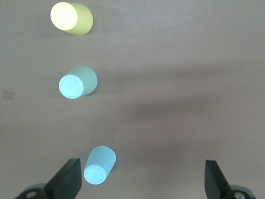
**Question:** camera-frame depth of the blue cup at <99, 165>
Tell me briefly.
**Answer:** It's 20.6 inches away.

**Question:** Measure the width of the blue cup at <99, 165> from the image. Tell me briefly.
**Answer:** It's about 2.6 inches across.

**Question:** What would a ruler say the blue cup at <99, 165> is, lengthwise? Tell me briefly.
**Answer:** About 4.1 inches.

